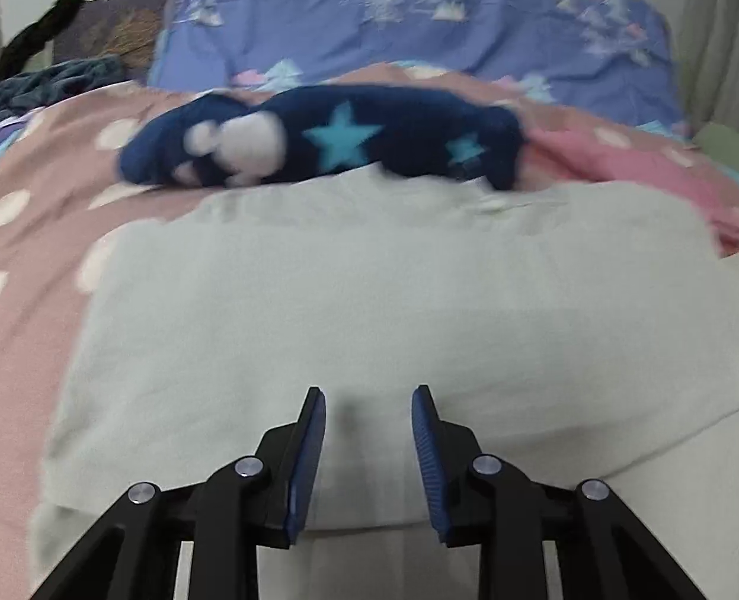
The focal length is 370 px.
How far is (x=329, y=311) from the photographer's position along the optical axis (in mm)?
169

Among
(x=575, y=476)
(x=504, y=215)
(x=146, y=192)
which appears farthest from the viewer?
(x=146, y=192)

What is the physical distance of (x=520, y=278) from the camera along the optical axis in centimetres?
19.0

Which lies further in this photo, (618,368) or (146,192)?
(146,192)

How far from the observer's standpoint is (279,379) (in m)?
0.144

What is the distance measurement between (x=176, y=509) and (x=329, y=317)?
114mm

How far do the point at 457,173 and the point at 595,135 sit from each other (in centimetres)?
39.5

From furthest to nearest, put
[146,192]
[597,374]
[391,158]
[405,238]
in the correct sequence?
[146,192], [391,158], [405,238], [597,374]

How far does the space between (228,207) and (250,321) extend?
10.0 cm

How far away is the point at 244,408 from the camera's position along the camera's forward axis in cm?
13.4

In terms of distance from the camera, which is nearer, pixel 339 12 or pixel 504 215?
pixel 504 215

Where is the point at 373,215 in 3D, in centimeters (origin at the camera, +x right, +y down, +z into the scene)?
(0.3, -5.3, 22.4)

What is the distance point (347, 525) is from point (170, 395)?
87 mm

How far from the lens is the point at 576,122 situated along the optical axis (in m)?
0.488

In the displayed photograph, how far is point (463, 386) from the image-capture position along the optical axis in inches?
5.77

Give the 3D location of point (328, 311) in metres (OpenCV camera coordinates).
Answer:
(-0.019, 0.005, 0.169)

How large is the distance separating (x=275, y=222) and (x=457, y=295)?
11.7 cm

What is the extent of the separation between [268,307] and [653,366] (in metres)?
0.205

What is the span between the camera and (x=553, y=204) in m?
0.254

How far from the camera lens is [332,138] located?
10.32 inches

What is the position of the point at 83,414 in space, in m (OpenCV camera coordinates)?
(-0.125, 0.050, 0.117)

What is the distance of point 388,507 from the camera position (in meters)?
0.113

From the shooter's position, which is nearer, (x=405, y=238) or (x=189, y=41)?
(x=405, y=238)
